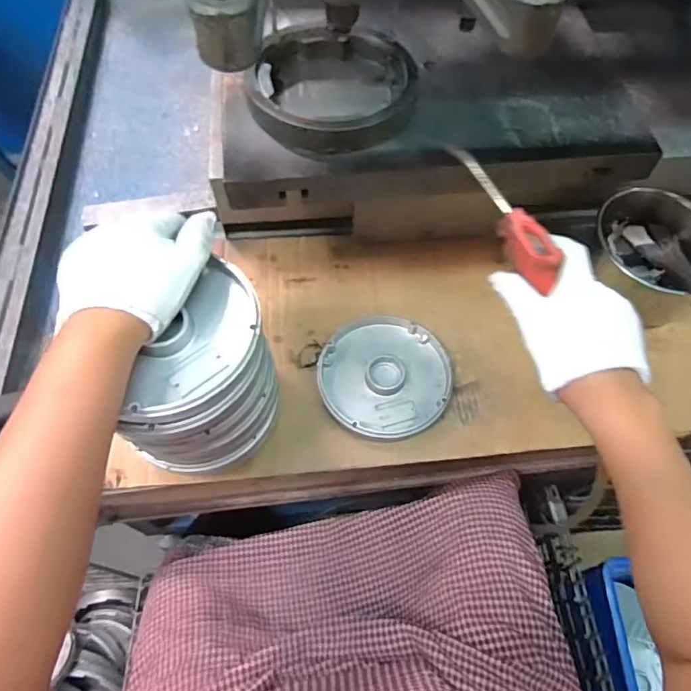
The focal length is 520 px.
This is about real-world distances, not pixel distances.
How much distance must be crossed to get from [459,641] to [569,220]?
501mm

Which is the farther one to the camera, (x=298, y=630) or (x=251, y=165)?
(x=298, y=630)

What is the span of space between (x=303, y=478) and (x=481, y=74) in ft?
1.828

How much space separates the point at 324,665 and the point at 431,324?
0.386m

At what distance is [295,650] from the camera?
57.1 centimetres

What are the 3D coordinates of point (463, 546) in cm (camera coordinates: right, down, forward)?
(14.1, 23.9, 60.3)

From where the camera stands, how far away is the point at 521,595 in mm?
546

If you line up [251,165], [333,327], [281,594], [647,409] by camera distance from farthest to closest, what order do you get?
[281,594] → [333,327] → [251,165] → [647,409]

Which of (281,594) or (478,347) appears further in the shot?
(281,594)

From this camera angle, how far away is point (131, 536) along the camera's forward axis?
1.238 m

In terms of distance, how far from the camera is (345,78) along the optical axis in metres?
0.549

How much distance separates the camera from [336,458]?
524 millimetres

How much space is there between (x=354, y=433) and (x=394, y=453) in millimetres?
46

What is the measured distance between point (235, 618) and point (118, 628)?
317 mm

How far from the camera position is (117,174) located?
928 millimetres

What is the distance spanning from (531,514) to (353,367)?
541 millimetres

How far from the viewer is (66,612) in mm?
297

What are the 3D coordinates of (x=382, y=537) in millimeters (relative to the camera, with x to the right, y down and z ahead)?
(51, 257, 685)

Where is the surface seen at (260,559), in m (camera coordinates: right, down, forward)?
(-0.114, 0.293, 0.712)

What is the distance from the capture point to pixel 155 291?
0.369m

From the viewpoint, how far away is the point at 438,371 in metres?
0.564

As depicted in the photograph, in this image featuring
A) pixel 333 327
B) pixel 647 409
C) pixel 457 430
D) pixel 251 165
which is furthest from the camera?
pixel 333 327

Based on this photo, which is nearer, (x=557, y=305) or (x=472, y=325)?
(x=557, y=305)
